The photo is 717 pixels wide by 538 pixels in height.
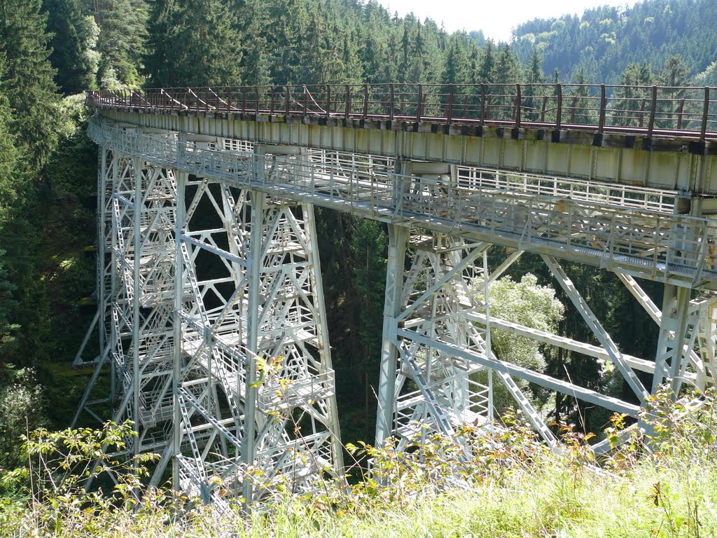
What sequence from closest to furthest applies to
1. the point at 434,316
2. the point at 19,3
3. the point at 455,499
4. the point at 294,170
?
the point at 455,499 → the point at 434,316 → the point at 294,170 → the point at 19,3

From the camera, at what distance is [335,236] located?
114 feet

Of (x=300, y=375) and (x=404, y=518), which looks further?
(x=300, y=375)

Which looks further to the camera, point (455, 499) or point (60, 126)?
point (60, 126)

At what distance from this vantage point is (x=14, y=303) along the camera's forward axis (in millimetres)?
20906

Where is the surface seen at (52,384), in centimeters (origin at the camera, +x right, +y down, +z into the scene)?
(-1092, 411, 2452)

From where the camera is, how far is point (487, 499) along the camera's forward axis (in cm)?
543

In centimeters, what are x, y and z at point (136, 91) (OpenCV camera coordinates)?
(-929, -742, 2873)

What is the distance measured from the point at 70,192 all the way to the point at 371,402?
20.0 metres

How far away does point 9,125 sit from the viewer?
97.4ft

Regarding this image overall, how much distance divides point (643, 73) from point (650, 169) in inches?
2051

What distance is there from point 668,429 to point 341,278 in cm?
2862

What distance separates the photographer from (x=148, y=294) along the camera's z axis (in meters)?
20.8

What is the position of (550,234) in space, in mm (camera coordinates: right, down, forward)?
(2930, -528, 10484)

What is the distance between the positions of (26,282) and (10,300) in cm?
407

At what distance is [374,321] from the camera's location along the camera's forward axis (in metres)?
30.0

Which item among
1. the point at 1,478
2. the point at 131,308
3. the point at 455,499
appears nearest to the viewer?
the point at 455,499

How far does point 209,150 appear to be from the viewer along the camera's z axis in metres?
15.8

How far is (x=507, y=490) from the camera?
5.36 meters

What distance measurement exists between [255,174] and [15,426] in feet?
36.1

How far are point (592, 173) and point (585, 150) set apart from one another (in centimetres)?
33

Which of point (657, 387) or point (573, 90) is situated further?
point (573, 90)

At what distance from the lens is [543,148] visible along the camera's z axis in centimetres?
971
